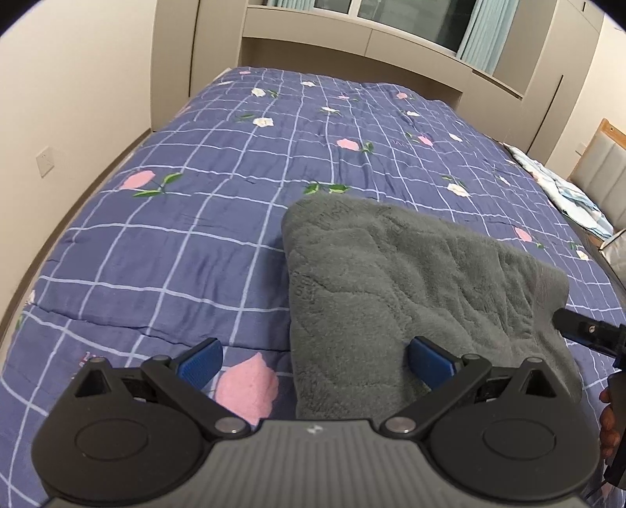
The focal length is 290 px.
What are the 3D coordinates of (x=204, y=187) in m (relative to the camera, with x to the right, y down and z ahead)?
(-0.130, -0.096, 0.309)

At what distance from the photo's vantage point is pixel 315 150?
0.434 metres

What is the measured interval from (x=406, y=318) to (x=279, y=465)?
11.9 centimetres

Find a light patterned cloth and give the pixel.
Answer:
(563,192)

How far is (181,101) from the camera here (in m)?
1.389

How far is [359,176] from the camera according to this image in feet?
1.330

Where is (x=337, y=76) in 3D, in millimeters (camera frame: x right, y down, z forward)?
(126, -1219, 1517)

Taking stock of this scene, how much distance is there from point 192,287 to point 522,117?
223.6cm

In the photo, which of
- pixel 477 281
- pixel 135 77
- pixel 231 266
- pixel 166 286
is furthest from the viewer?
pixel 135 77

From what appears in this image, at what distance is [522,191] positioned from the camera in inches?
22.92

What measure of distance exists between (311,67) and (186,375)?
6.191ft

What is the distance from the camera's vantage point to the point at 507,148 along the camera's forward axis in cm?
108.2

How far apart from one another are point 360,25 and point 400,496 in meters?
1.773

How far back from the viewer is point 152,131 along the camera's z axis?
1.503 metres

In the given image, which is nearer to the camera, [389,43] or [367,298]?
[367,298]

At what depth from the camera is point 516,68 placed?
1.320m

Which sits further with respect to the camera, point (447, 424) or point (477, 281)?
point (477, 281)

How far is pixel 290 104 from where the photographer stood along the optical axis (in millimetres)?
600
